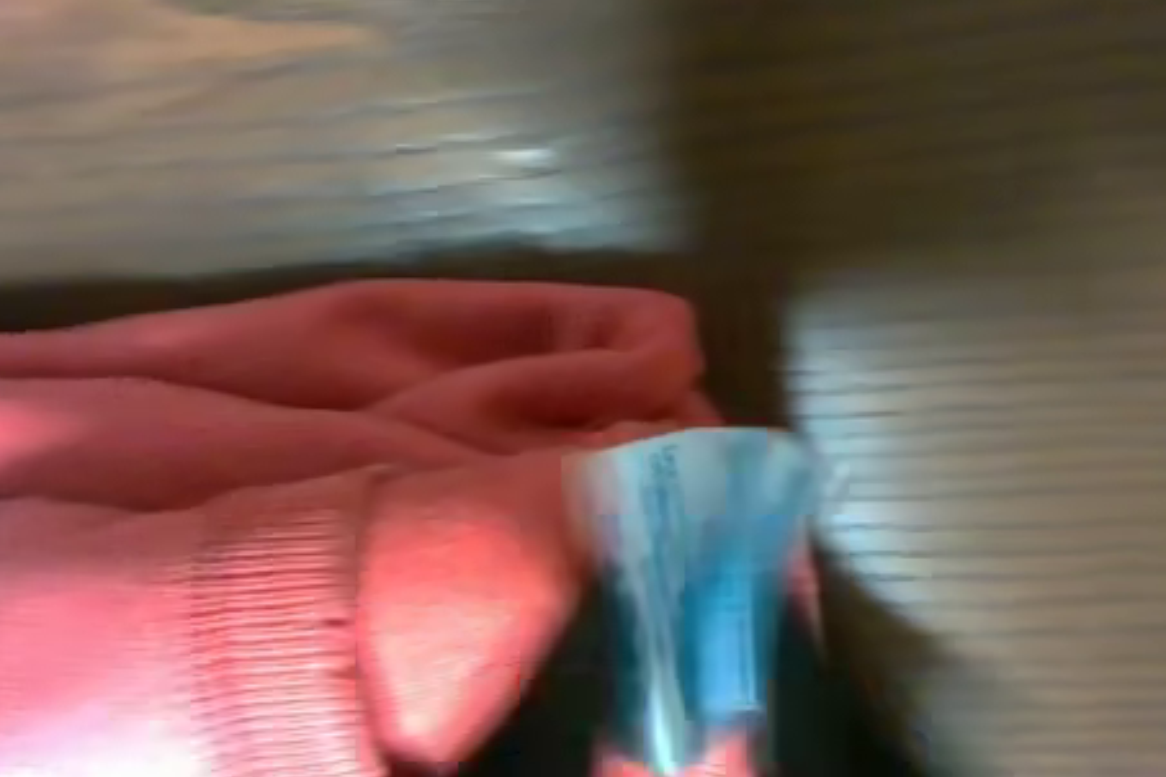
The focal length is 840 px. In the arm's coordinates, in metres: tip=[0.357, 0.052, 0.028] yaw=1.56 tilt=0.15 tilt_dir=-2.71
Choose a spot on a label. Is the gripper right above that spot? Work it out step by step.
Label: pixel (698, 551)
Where the gripper would land: (675, 622)
Error right in the image: about 0.003 m
Error up in the image: about 0.013 m
Image right, in the arm's axes = (cos(yaw), sin(yaw)) = (cos(1.56), sin(1.56)) = (0.011, 1.000)
Image up, in the arm's axes = (-sin(yaw), cos(yaw)) = (-1.000, 0.011)
Move = error right * image right + error up * image up = 0.003 * (0.011, 1.000) + 0.013 * (-1.000, 0.011) = (-0.013, 0.003) m
Target = tip + move = (0.357, 0.052) + (-0.013, 0.003) = (0.344, 0.055) m
Length of the move = sqrt((-0.013)^2 + 0.003^2) = 0.013 m
Lined up (within 0.02 m)? 0.013 < 0.02, so yes
